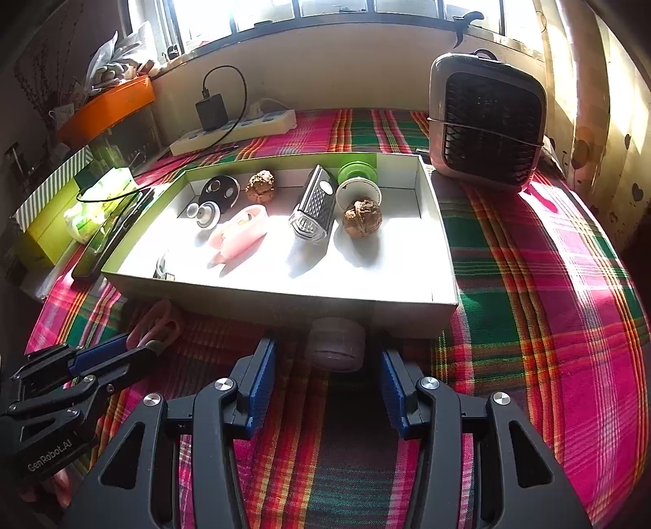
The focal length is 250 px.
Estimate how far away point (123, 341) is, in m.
0.12
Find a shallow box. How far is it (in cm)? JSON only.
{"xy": [442, 261], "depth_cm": 12.3}
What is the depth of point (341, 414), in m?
0.11
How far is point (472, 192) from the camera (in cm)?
20.4
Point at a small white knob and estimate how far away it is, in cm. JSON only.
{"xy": [206, 215], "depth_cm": 19.6}
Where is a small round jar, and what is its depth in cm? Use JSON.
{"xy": [336, 344], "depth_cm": 10.5}
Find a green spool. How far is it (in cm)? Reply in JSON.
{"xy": [358, 171], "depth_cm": 18.5}
